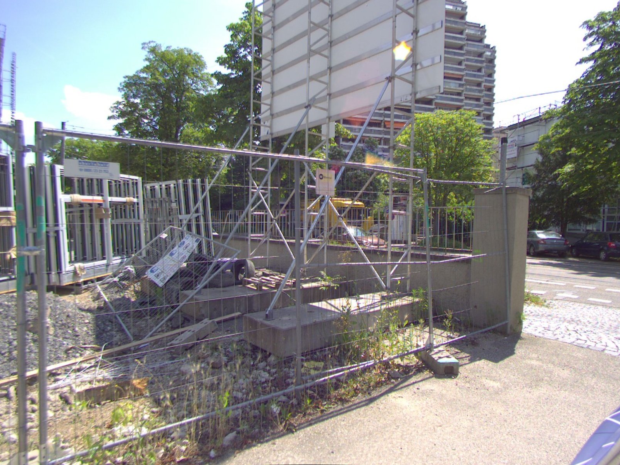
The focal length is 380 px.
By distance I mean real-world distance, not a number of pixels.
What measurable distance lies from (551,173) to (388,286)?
87.6 feet

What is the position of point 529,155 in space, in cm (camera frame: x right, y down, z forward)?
(2151, -729, 3761)

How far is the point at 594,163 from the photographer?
73.1ft

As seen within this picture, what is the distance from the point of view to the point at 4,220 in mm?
6530

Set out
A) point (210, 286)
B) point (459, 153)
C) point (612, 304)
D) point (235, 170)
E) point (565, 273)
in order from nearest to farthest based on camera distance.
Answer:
1. point (210, 286)
2. point (612, 304)
3. point (565, 273)
4. point (459, 153)
5. point (235, 170)

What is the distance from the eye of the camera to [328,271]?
808cm

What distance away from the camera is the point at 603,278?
1213cm

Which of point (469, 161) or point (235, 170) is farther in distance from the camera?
point (235, 170)

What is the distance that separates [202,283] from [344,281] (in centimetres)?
268

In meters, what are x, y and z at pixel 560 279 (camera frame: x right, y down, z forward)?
(7.72, 1.41, 11.88)

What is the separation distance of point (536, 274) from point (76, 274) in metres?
13.4

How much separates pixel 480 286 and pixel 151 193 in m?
9.87

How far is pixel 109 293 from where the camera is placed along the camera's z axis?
7428 mm

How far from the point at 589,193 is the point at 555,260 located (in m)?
9.62

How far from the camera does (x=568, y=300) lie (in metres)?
9.10

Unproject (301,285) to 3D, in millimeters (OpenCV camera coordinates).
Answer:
(-156, 893, 6721)

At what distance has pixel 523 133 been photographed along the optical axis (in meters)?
38.3

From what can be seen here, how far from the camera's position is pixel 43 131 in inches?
83.9

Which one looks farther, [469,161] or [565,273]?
[469,161]

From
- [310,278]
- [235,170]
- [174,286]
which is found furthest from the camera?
[235,170]

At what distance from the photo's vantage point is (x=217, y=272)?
657cm

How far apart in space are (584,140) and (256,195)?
23466 mm
